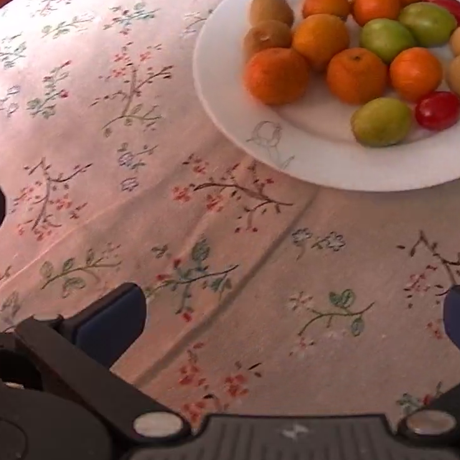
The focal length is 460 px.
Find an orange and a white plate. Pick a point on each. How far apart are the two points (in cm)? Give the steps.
Orange: pixel (356, 74), depth ≈ 23.2 cm
White plate: pixel (305, 139), depth ≈ 23.3 cm
Difference across the image ≈ 4.3 cm
Depth difference = 23.3 - 23.2 = 0.1 cm
Distance = √(difference across the image² + depth difference²) = √(4.3² + 0.1²) = 4.3 cm
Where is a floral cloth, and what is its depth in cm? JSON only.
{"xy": [291, 295], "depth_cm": 19.8}
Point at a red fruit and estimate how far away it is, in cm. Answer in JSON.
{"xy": [450, 4], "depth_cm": 26.8}
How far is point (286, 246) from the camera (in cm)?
21.2
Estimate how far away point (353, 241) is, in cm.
21.2
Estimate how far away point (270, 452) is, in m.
0.051
